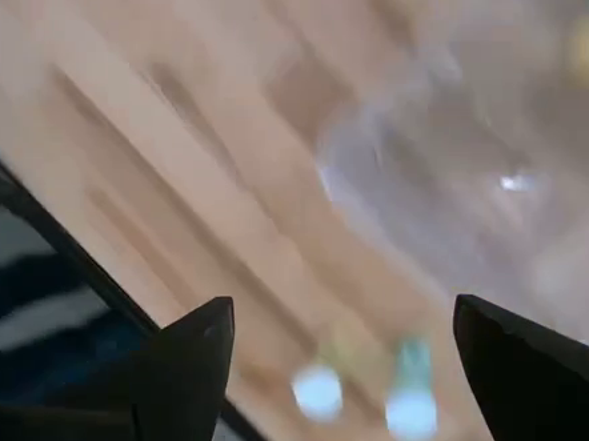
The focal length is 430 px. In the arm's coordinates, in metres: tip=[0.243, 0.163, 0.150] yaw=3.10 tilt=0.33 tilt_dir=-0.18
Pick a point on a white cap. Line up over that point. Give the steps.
White cap: pixel (316, 384)
Going straight down, the gripper lands at: (414, 191)
Gap right in the image: about -0.038 m
Gap up in the image: about -0.098 m
Image right, in the arm's axes = (cos(yaw), sin(yaw)) = (cos(3.10), sin(3.10)) = (-0.999, 0.042)
Image up, in the arm's axes = (-sin(yaw), cos(yaw)) = (-0.042, -0.999)
Move = gap right * image right + gap up * image up = -0.038 * (-0.999, 0.042) + (-0.098) * (-0.042, -0.999) = (0.042, 0.096) m
Goal = tip + move = (0.243, 0.163) + (0.042, 0.096) = (0.285, 0.259) m
Distance to move = sqrt(0.042^2 + 0.096^2) = 0.105 m
Lined up before the move (within 0.02 m)? 0.105 >= 0.02, so no
